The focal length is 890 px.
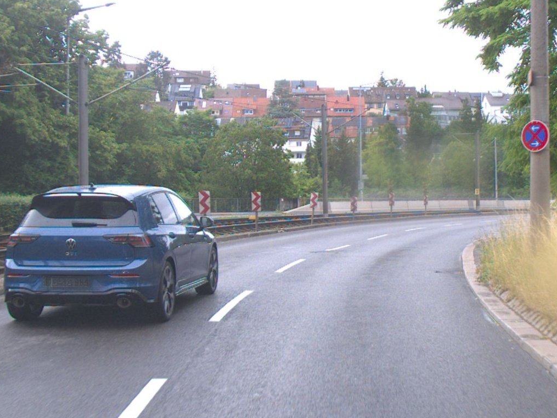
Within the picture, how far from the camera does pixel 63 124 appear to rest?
49.5m

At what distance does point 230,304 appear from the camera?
11.2 metres

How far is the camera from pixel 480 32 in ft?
83.9

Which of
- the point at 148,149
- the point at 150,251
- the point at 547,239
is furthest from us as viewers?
the point at 148,149

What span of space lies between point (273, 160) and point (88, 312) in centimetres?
6210

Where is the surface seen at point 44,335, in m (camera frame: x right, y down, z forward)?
(-2.29, 1.18, 8.95)

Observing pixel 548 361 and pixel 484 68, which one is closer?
pixel 548 361

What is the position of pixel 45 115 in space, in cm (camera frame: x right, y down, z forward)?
(-1269, -490, 4944)

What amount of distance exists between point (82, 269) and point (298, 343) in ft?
7.21

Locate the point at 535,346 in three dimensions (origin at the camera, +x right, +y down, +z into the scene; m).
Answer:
(2.39, 1.22, 8.11)

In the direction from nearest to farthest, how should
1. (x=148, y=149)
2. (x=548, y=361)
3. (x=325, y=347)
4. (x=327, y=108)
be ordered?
(x=548, y=361) < (x=325, y=347) < (x=327, y=108) < (x=148, y=149)

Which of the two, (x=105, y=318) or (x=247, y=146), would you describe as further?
(x=247, y=146)

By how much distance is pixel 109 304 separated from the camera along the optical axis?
893cm

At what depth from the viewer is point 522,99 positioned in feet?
83.2

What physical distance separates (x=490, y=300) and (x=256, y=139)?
58094 mm

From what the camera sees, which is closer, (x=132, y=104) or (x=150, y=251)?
(x=150, y=251)

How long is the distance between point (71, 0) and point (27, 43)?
4.77 meters

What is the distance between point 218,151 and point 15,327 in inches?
2294

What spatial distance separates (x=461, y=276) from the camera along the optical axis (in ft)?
51.6

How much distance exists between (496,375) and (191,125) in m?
71.0

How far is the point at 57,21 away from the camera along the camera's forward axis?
163ft

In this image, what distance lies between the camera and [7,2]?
4829cm

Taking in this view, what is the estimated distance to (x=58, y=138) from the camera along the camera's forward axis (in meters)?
49.2
